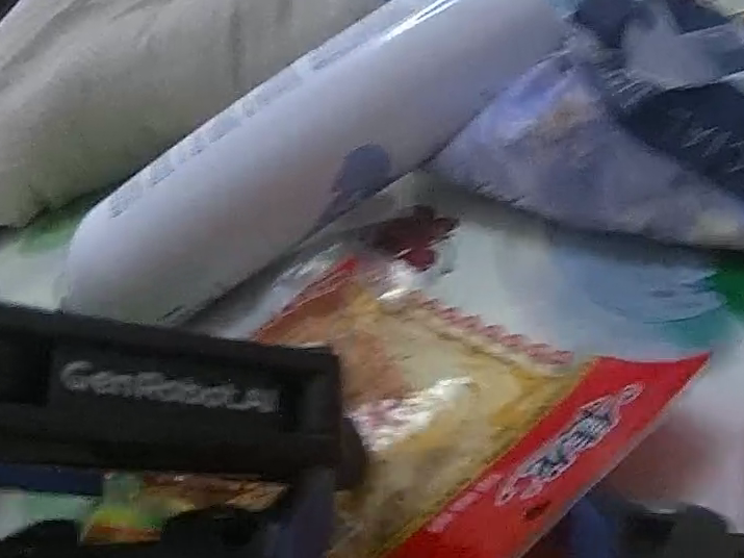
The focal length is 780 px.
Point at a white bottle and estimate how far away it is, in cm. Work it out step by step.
Location: (377, 99)
Edges: (262, 83), (345, 210)
Apparent size = sqrt((345 - 262)**2 + (210 - 83)**2) = 152 px
Real size ~ 6.0 cm
Depth = focal length * real size / apparent size = 780 * 6.0 / 152 = 30.8 cm
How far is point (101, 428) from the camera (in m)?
0.089
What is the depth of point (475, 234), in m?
0.283
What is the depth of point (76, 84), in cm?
44.3
